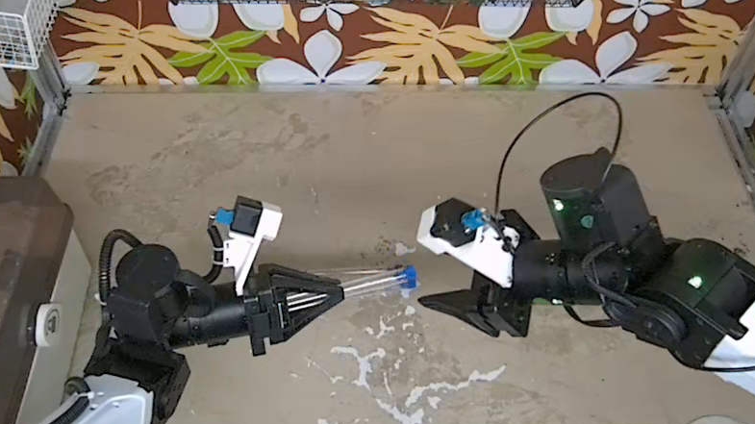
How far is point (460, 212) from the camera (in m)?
0.575
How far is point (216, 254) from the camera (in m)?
0.704
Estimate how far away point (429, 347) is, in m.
0.933
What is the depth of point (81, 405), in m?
0.556
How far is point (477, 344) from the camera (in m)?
0.938
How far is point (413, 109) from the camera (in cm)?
122.1
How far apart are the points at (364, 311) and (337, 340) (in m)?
0.056
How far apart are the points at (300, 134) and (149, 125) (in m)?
0.258
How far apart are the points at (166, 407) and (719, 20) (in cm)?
103.4
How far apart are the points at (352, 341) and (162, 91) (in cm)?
60.4
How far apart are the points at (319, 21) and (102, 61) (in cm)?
39.6
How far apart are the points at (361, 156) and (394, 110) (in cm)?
13.0
